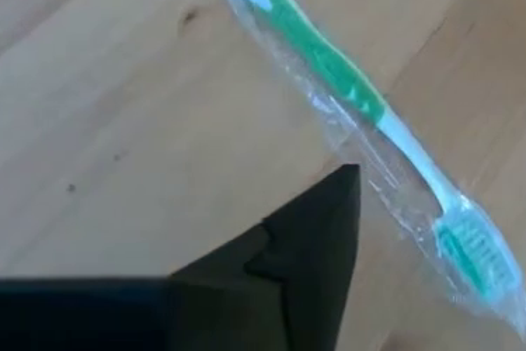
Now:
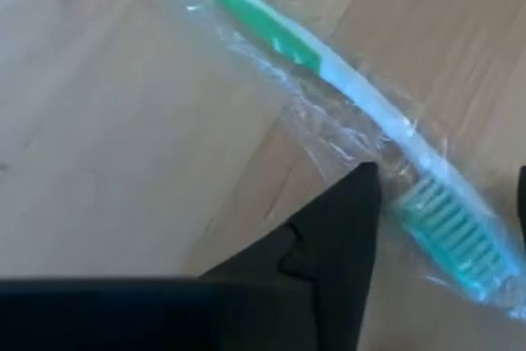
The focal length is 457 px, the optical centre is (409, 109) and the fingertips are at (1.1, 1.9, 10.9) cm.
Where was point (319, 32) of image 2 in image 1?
[379, 89]
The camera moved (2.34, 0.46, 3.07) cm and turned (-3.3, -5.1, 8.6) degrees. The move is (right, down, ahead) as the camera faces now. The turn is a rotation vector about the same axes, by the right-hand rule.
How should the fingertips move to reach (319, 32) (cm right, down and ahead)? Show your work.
Match in image 1: (379, 89)
Lens distortion: small
Corrected for the turn = (379, 89) rotated by (3.3, 5.1, -8.6) degrees = (415, 64)
Shift in x = 415 - 319 = 96 px
Pixels from centre = 415 - 409 = 6 px
Depth = (focal length * move right - pixels from centre * move ahead) / shift = (457 * 2.34 - 6 * 3.07) / 96 = (1069.38 - 18.42) / 96 = 1050.96 / 96 = 10.9 cm
Right of the camera = (x - centre x) * depth / focal length = (319 - 409) * 10.9 / 457 = -2.1 cm
Down from the camera = (y - centre y) * depth / focal length = (32 - 109) * 10.9 / 457 = -1.8 cm
From the fingertips = (right, down, depth) - fingertips = (-2.1, -1.8, 10.9) - (1.1, 1.9, 10.9) = (-3.2, -3.7, 0.0) cm
Is that point where the fingertips would close? no
